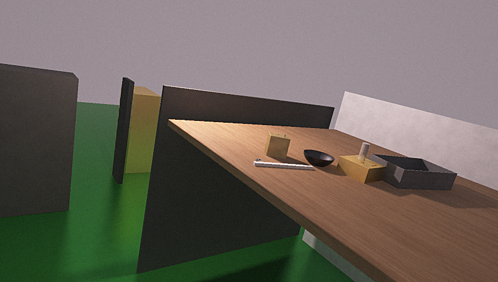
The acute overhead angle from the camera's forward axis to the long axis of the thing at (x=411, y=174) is 64 deg.
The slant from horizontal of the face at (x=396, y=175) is 90 deg.
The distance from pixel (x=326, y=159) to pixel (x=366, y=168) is 0.17 metres.
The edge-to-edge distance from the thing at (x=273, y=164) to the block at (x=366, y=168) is 0.11 metres.
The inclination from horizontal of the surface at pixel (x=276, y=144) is 90 deg.
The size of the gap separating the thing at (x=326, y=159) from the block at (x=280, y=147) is 0.06 metres.
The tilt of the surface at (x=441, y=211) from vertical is 90 deg.
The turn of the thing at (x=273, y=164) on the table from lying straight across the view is 22 deg.
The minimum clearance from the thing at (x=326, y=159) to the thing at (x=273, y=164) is 0.03 metres.
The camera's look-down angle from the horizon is 14 deg.
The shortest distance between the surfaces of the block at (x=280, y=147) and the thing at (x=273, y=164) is 0.08 metres.
